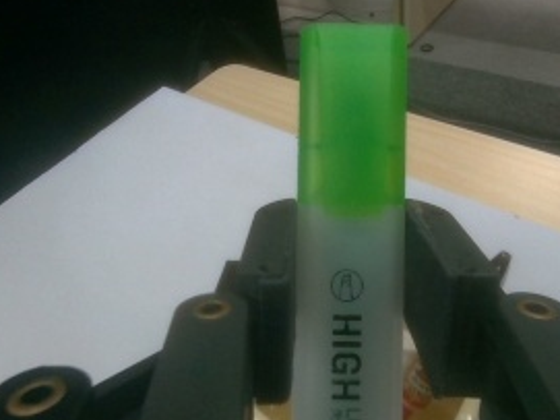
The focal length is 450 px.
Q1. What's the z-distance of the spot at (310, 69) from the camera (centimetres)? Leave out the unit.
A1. 7.9

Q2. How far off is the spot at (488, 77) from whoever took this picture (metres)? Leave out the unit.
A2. 1.526

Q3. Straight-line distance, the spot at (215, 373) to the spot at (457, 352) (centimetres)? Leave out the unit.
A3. 3.8

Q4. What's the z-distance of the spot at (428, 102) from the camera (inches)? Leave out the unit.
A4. 59.5

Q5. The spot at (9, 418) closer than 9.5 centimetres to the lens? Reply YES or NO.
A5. YES.

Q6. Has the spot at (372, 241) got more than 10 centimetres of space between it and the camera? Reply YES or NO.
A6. NO.

